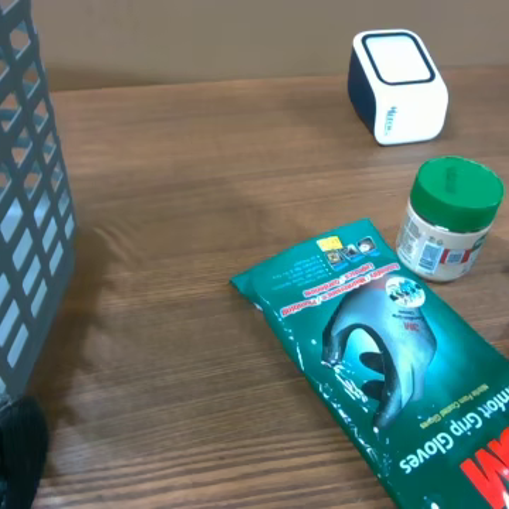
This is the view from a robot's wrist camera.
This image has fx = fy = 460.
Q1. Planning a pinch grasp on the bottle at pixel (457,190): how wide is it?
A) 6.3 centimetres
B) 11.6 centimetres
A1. A) 6.3 centimetres

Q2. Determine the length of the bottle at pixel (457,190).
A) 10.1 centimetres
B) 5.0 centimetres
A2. A) 10.1 centimetres

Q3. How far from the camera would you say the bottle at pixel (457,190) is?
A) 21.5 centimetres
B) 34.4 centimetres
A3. B) 34.4 centimetres

